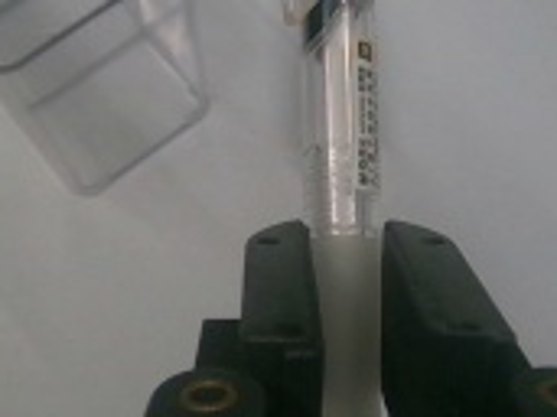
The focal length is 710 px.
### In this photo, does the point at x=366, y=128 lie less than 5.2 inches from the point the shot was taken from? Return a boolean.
true

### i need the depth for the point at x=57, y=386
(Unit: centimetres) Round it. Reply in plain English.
The camera sees the point at x=57, y=386 at a depth of 23 centimetres.

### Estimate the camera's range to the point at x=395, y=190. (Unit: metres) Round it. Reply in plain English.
The camera is separated from the point at x=395, y=190 by 0.25 metres.

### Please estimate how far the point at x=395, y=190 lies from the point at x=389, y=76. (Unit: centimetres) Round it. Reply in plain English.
The point at x=395, y=190 and the point at x=389, y=76 sit about 5 centimetres from each other.

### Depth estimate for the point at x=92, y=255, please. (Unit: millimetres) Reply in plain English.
The distance between the lens and the point at x=92, y=255 is 241 millimetres.

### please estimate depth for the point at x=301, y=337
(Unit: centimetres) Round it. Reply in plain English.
From the viewpoint of this photo, the point at x=301, y=337 is 8 centimetres away.

